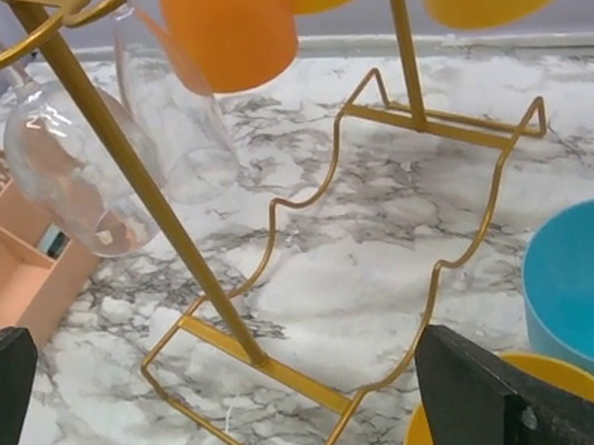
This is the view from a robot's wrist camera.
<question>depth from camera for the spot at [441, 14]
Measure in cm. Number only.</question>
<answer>39.1</answer>
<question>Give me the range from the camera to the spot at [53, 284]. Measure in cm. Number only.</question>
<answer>56.2</answer>
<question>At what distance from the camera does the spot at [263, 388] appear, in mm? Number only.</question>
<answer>473</answer>
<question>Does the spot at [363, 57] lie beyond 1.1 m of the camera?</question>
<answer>no</answer>
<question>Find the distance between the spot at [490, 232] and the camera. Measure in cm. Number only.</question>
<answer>50.5</answer>
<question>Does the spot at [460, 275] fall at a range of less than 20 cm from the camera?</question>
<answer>no</answer>
